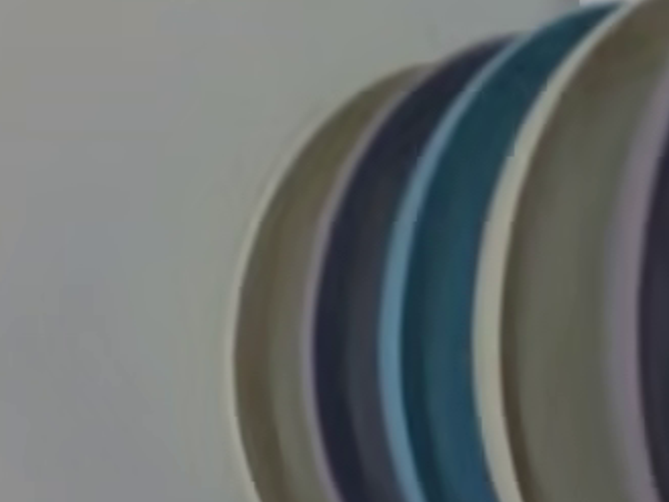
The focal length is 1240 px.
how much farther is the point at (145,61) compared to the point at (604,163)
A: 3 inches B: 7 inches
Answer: B
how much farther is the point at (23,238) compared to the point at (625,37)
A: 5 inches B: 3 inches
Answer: A
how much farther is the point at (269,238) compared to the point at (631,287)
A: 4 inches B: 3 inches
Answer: A
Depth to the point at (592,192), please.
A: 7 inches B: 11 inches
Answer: B
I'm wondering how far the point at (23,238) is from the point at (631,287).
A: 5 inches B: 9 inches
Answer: B
